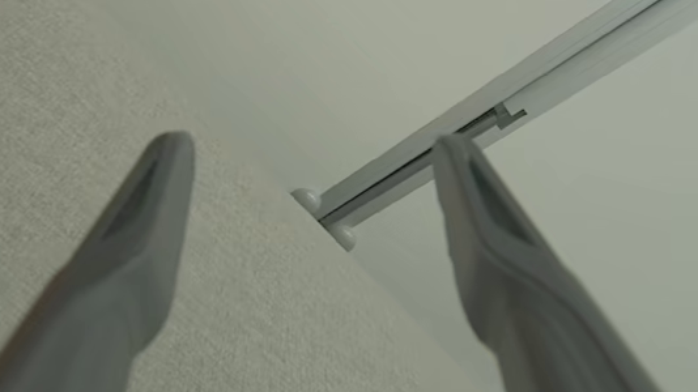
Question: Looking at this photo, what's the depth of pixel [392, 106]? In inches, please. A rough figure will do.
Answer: 29 inches

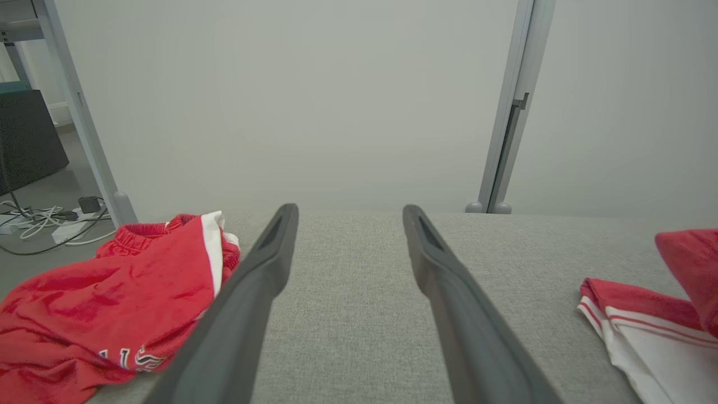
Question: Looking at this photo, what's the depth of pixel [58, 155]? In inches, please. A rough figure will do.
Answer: 55 inches

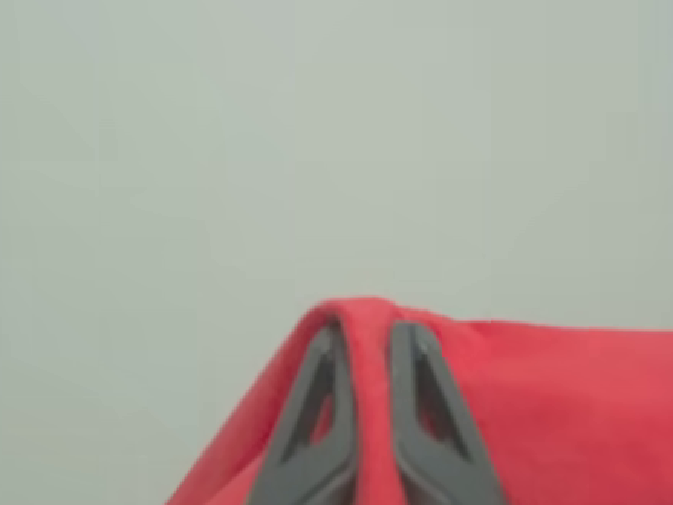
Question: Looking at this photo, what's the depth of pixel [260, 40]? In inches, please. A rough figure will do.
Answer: 19 inches

